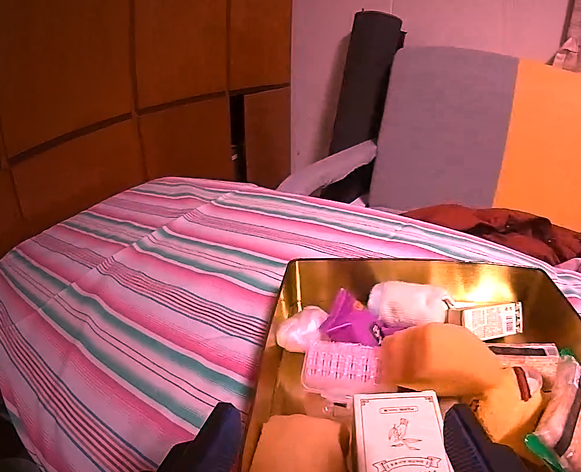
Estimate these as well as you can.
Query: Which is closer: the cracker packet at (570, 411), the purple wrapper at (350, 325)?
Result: The cracker packet
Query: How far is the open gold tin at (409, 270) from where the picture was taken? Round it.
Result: 36 cm
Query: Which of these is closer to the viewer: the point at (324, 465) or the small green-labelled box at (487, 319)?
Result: The point at (324, 465)
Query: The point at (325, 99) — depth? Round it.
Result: 146 cm
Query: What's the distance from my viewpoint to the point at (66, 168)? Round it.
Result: 75 cm
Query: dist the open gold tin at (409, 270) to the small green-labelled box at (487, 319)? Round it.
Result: 10 cm
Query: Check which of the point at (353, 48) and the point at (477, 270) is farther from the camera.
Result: The point at (353, 48)
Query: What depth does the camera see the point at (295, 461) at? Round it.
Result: 18 cm
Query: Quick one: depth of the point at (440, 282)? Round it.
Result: 36 cm
